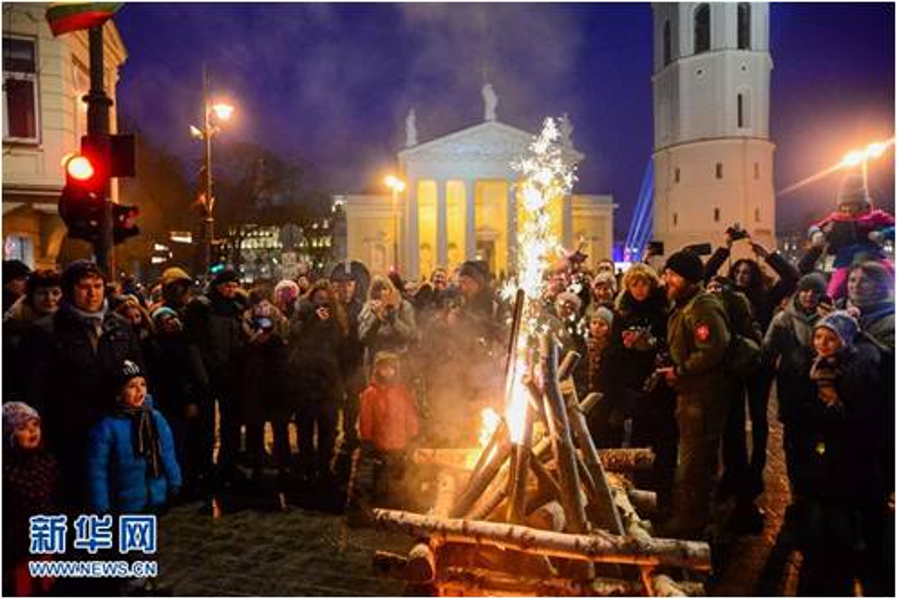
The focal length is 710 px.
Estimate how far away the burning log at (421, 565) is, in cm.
391.8
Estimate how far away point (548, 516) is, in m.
4.230
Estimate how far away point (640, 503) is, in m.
4.977
